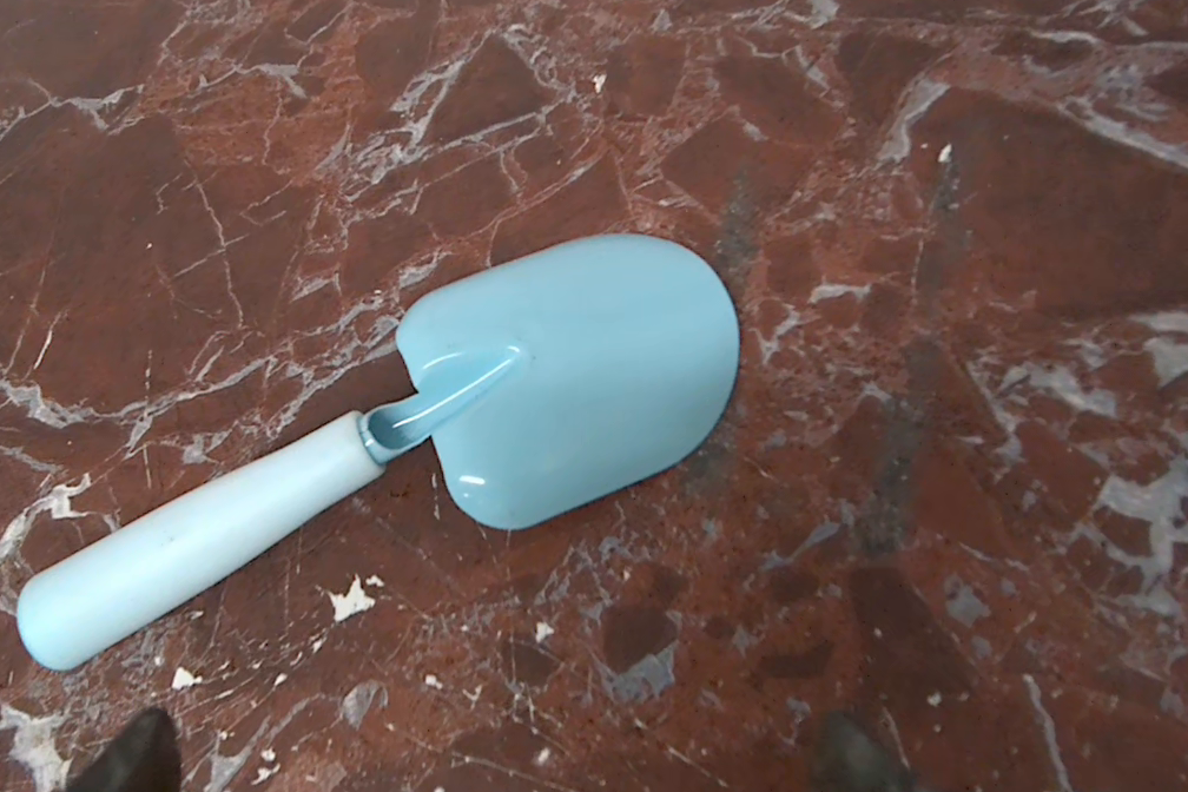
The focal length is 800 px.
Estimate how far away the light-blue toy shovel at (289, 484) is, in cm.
20.8
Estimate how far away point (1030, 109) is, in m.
0.216
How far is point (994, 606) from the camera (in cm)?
17.1
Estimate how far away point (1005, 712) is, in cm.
16.2
